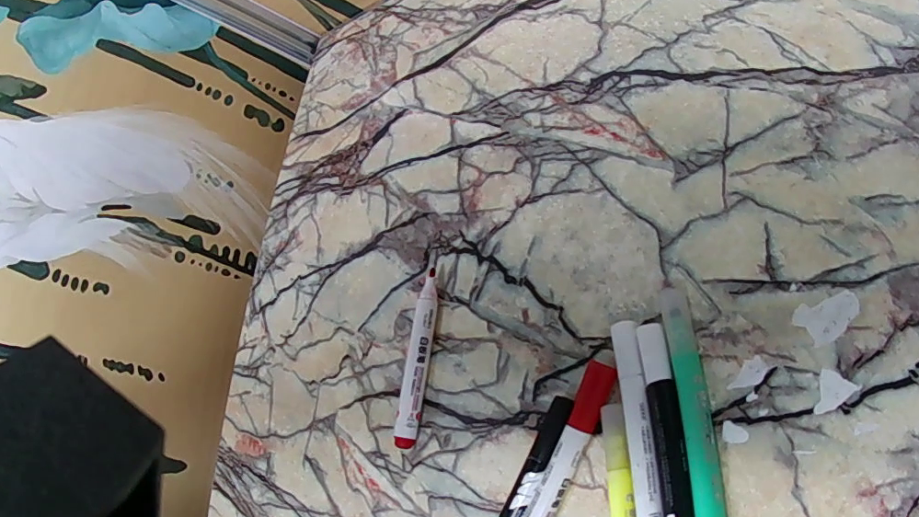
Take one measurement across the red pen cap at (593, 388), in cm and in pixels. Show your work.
Physical span ≈ 3.8 cm
Edge pixels: (578, 428), (604, 363)
Apparent span = √((604 − 578)² + (428 − 363)²) = 70 px
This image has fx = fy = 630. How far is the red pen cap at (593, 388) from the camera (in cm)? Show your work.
Distance from the camera = focal length × physical span ÷ apparent span = 630 × 3.8 ÷ 70 = 34.2 cm
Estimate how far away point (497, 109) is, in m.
0.458
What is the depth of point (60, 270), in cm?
60.6
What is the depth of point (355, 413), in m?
0.492
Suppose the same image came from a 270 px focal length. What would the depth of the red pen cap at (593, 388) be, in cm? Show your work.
Distance from the camera = focal length × physical span ÷ apparent span = 270 × 3.8 ÷ 70 = 14.7 cm
